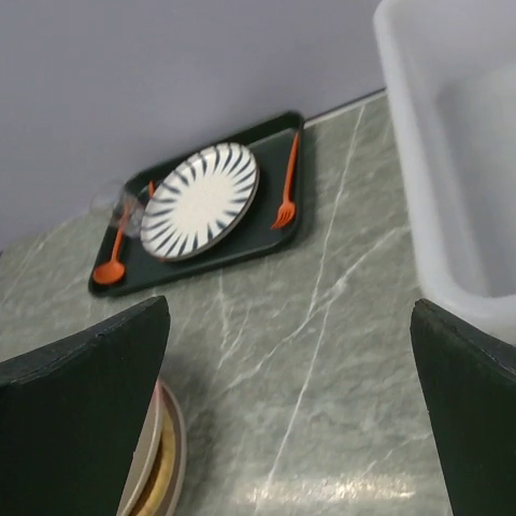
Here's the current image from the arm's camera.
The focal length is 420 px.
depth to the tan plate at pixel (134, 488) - 34.5 cm
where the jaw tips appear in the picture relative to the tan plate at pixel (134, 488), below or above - above
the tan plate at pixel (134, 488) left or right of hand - left
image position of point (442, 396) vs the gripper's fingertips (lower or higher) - lower
